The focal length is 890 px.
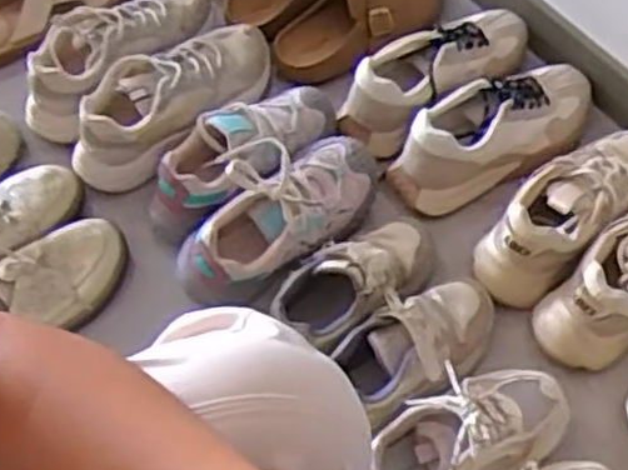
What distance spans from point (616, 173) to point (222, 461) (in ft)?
2.180

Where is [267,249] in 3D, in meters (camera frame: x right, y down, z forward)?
(-0.046, 0.014, 0.878)

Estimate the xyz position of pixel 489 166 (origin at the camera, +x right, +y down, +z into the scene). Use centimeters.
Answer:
(18.8, -7.3, 95.5)

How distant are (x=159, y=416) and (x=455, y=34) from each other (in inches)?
28.44

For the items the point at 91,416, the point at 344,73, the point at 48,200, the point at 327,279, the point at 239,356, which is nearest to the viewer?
the point at 91,416

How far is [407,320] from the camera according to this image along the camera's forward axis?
814mm

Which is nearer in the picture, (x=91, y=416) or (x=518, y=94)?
(x=91, y=416)

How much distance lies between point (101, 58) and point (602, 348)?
1.986 ft

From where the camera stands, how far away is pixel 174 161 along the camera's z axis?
91.2 cm

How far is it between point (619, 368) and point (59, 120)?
0.658 m

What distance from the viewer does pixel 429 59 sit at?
3.237ft

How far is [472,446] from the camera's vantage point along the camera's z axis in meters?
0.751

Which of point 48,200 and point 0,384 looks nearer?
point 0,384

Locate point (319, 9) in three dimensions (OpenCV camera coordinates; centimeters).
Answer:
(0.7, -26.8, 106.0)

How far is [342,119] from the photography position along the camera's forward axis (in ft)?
3.302

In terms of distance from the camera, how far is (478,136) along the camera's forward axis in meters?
0.928

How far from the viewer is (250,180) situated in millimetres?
871

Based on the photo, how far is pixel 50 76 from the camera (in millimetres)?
975

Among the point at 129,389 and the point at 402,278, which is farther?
the point at 402,278

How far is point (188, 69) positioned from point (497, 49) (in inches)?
13.70

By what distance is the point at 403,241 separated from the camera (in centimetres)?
89.9

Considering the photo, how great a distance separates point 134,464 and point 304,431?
0.288 feet

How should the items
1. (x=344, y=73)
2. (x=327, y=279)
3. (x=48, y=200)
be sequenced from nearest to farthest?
1. (x=327, y=279)
2. (x=48, y=200)
3. (x=344, y=73)
